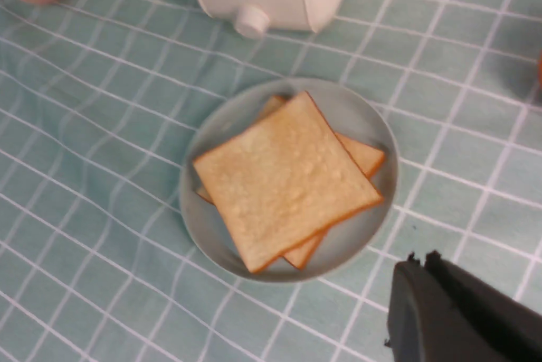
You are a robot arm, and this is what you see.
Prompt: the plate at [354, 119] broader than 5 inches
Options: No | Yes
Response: Yes

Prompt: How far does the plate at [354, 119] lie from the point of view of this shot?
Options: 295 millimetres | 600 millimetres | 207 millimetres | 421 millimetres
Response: 421 millimetres

